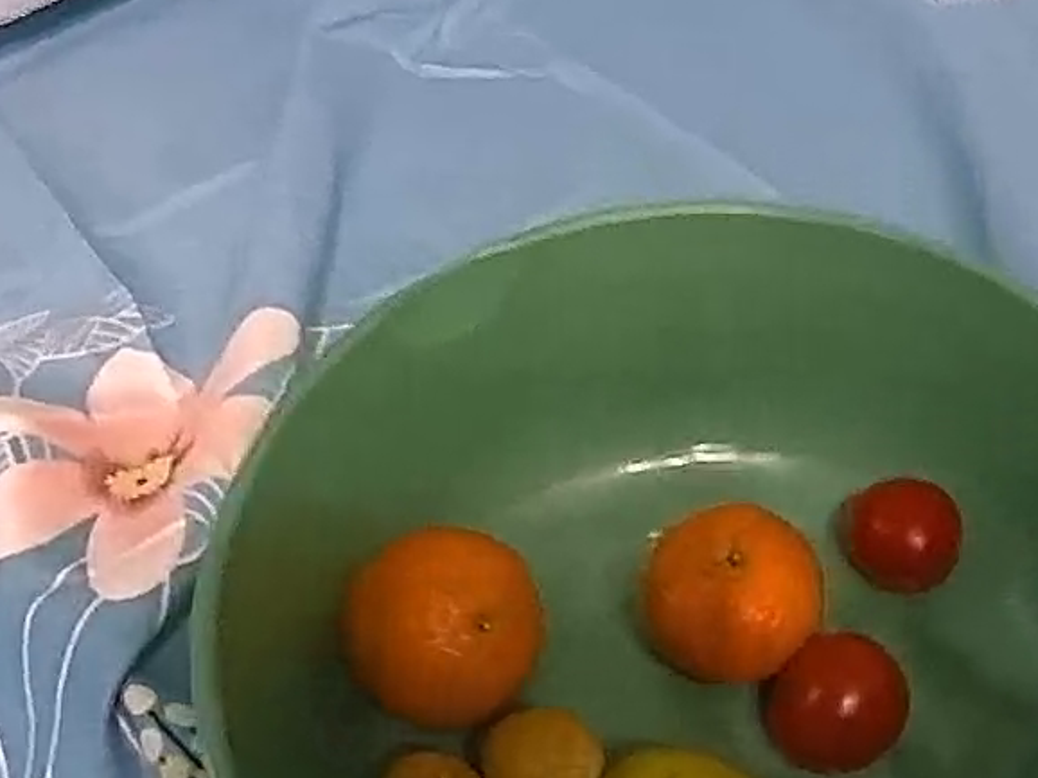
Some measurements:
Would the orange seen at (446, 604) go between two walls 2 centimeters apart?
No.
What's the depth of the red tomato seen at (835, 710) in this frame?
It's roughly 22.6 centimeters from the lens.
